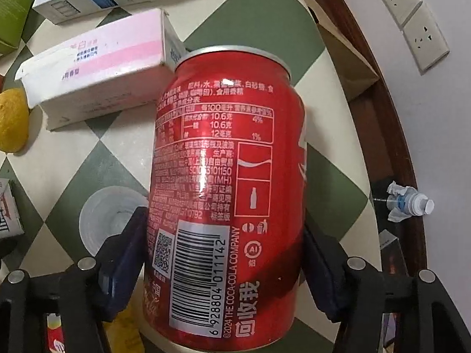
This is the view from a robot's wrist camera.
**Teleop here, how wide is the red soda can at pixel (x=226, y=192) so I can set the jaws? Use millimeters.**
About 58 mm.

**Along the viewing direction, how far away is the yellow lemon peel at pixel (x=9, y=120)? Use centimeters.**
About 14.4 cm.

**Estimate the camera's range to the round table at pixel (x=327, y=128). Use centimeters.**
About 13.8 cm.

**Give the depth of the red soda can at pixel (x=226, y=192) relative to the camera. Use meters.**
About 0.080 m.

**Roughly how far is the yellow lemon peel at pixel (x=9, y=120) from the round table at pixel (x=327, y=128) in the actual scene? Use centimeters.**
About 21.7 cm.

